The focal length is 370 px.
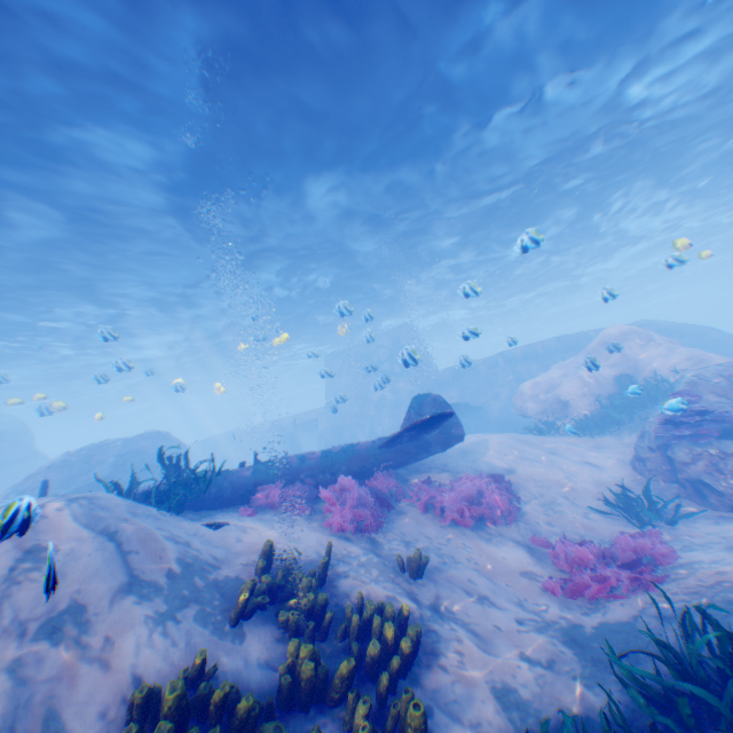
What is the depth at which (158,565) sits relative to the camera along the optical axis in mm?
5137

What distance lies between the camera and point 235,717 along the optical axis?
137 inches

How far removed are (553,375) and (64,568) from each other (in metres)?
20.8

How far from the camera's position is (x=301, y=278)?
21.5m

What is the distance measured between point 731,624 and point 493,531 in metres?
4.36

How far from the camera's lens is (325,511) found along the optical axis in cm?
844

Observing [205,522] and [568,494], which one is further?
[568,494]

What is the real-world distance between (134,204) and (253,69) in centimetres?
656

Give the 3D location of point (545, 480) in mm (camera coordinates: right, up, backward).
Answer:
(5387, -3425, -11016)

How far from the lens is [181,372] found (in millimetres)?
38031

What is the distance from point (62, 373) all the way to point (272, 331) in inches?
672

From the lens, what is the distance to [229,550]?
251 inches

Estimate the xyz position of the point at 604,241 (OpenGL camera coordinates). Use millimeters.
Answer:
(17133, 9041, -26422)

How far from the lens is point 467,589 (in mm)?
6473

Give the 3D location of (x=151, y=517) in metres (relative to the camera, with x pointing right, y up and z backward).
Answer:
(-3.72, -2.61, -6.36)

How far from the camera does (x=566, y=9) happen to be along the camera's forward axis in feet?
30.0

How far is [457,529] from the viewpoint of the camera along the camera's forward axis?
8555mm

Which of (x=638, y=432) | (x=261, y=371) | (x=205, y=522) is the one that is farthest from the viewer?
(x=261, y=371)

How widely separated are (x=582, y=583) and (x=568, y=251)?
86.1ft

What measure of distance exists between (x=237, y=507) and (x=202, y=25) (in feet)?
34.6

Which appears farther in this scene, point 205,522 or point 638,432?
point 638,432

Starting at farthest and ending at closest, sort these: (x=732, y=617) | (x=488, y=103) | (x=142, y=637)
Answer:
(x=488, y=103) > (x=732, y=617) > (x=142, y=637)

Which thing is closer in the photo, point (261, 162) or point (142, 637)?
point (142, 637)
